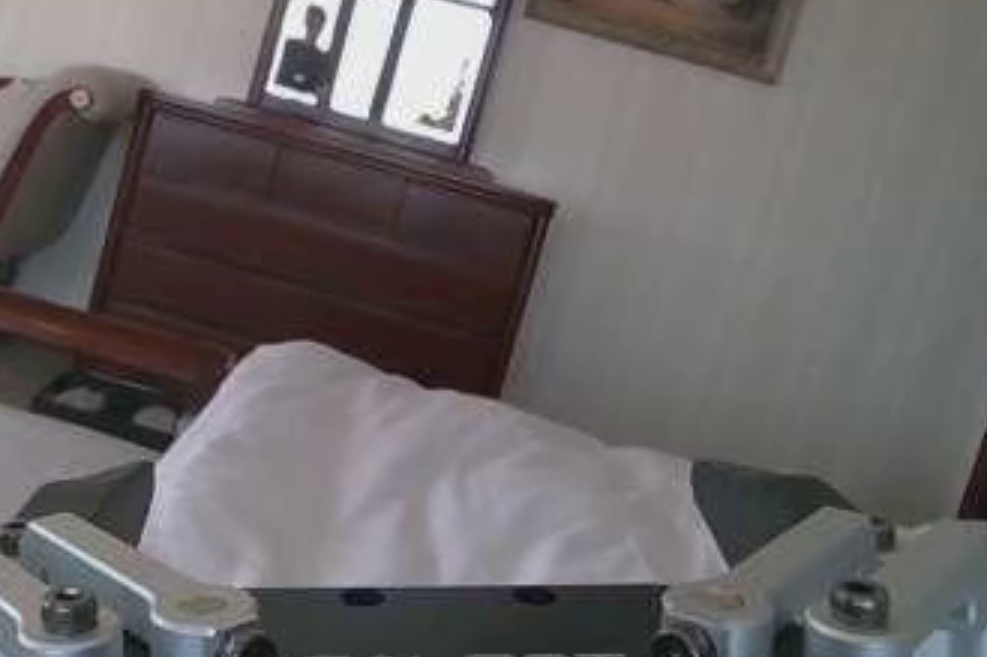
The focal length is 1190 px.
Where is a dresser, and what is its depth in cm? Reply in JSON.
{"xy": [259, 226], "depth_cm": 322.5}
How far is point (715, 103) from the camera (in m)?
3.662
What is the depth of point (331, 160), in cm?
320.6
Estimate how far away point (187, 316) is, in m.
3.243
